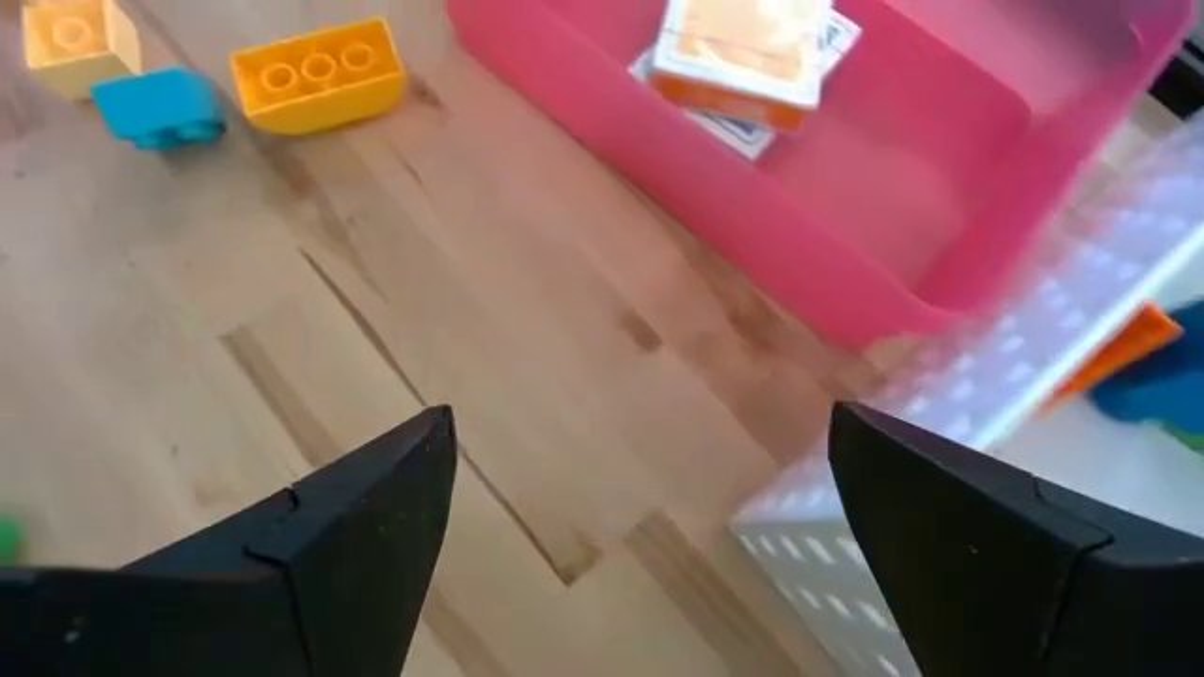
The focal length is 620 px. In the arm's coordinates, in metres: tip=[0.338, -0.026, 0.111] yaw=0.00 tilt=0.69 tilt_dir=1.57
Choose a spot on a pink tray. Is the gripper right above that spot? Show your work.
Pink tray: pixel (879, 219)
Going straight down, the gripper lands at: (626, 495)
Offset right in the picture ≈ 0.112 m
Offset up in the picture ≈ 0.118 m
Picture right, in the arm's axes = (cos(yaw), sin(yaw)) = (cos(0.00), sin(0.00)) = (1.000, 0.000)
Picture up, in the arm's axes = (-sin(yaw), cos(yaw)) = (0.000, 1.000)
Move = offset right × picture right + offset up × picture up = 0.112 × (1.000, 0.000) + 0.118 × (0.000, 1.000) = (0.112, 0.118) m
Target = tip + move = (0.338, -0.026) + (0.112, 0.118) = (0.450, 0.092) m
Distance to move = √(0.112² + 0.118²) = 0.163 m
Lined up (within 0.02 m)? 0.163 ≥ 0.02, so no
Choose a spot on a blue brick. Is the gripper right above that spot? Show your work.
Blue brick: pixel (160, 111)
Going straight down, the gripper lands at: (626, 495)
Offset right in the picture ≈ -0.176 m
Offset up in the picture ≈ 0.136 m
Picture right, in the arm's axes = (cos(yaw), sin(yaw)) = (cos(0.00), sin(0.00)) = (1.000, 0.000)
Picture up, in the arm's axes = (-sin(yaw), cos(yaw)) = (0.000, 1.000)
Move = offset right × picture right + offset up × picture up = -0.176 × (1.000, 0.000) + 0.136 × (0.000, 1.000) = (-0.176, 0.136) m
Target = tip + move = (0.338, -0.026) + (-0.176, 0.136) = (0.162, 0.110) m
Distance to move = √((-0.176)² + 0.136²) = 0.222 m
Lined up (within 0.02 m)? 0.222 ≥ 0.02, so no
